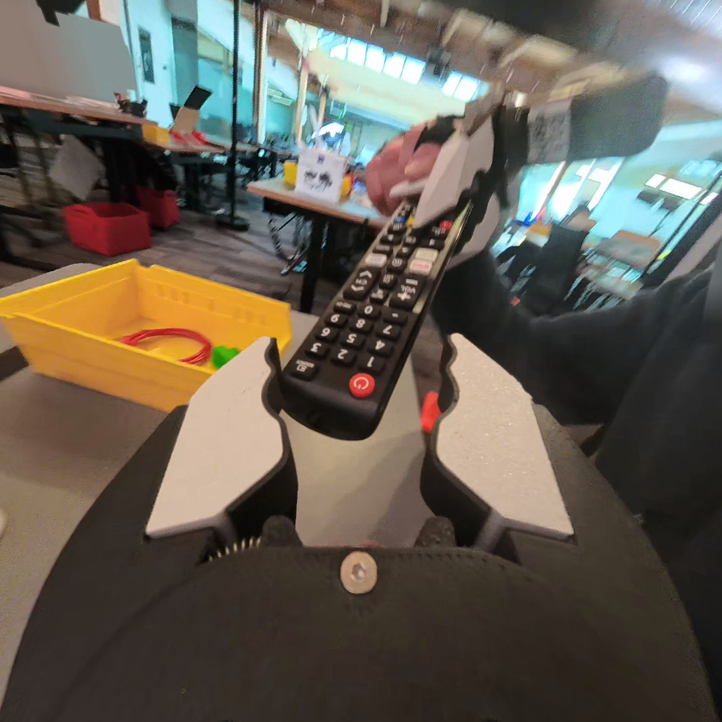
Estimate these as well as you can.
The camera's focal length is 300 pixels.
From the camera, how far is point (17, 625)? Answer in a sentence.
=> Point (17, 625) is at a depth of 224 millimetres.
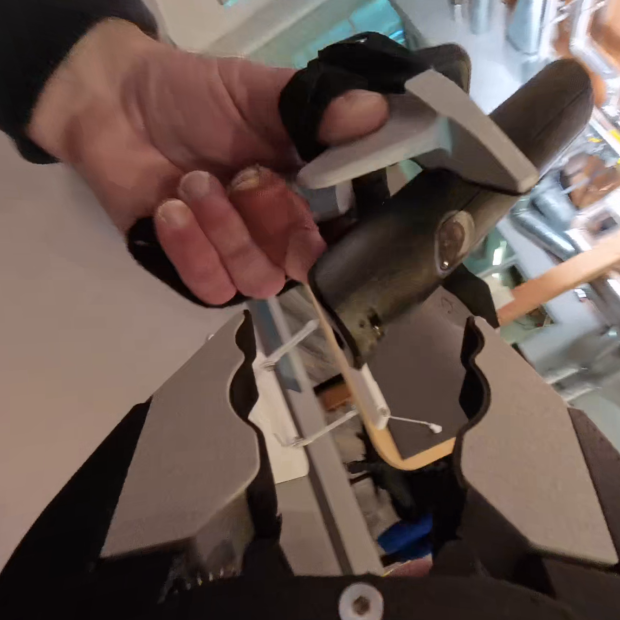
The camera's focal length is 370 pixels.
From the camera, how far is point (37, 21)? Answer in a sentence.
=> Point (37, 21) is at a depth of 188 millimetres.
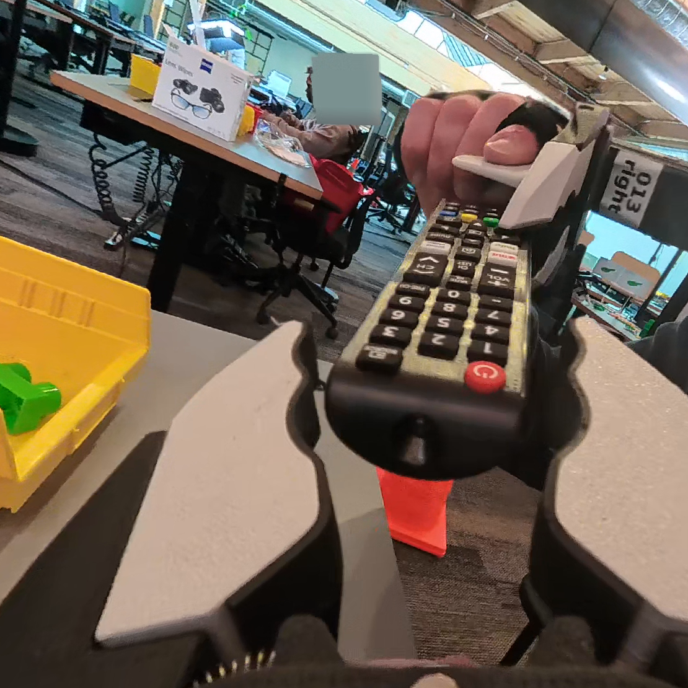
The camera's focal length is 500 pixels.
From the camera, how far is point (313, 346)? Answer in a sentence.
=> Point (313, 346) is at a depth of 126 millimetres.
